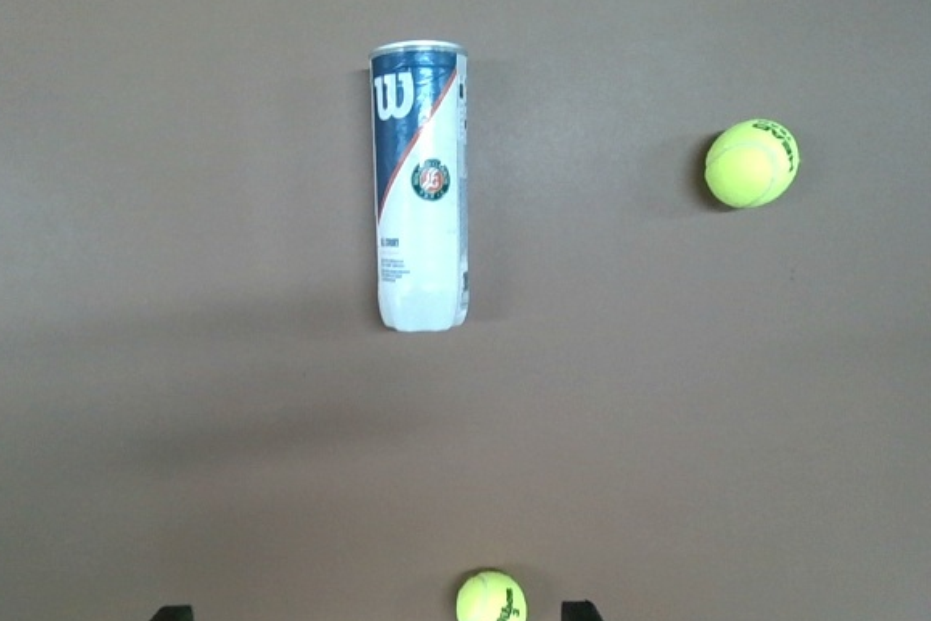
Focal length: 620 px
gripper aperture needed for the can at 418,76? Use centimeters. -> 6.9
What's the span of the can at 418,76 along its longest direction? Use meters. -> 0.208
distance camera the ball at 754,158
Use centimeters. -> 47.1
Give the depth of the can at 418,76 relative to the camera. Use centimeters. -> 44.1
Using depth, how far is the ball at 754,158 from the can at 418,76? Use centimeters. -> 26.2
